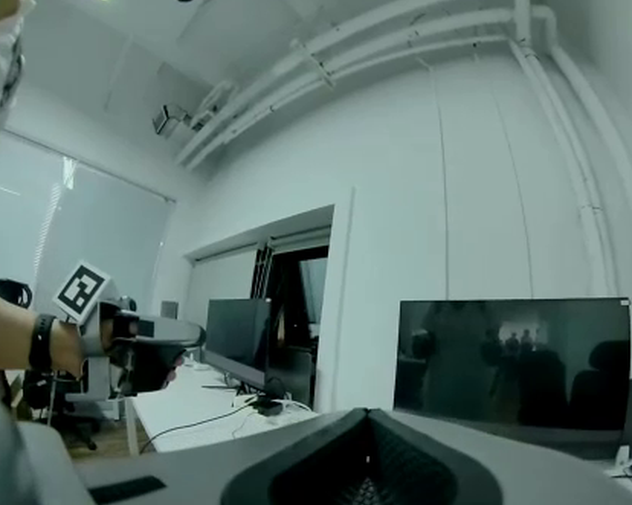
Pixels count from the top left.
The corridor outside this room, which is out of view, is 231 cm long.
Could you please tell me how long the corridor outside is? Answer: 231 cm
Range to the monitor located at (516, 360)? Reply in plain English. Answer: 0.38 m, roughly.
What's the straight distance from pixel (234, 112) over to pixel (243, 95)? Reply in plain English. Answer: 0.23 m
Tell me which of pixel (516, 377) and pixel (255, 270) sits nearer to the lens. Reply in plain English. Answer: Pixel (516, 377), I think.
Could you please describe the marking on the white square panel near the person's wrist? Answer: It has a black-and-white blocky pattern, like a square fiducial marker.
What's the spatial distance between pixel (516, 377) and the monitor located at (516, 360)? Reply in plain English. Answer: The distance is about 0.04 m.
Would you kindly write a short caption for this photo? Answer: A wide-angle view of a white-walled office with a person's arm reaching in beside a handheld device.
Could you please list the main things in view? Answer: In view are screens, a white desk, cables, pipes, window blinds, a person's arm with a dark wristband, and a device with a patterned marker.
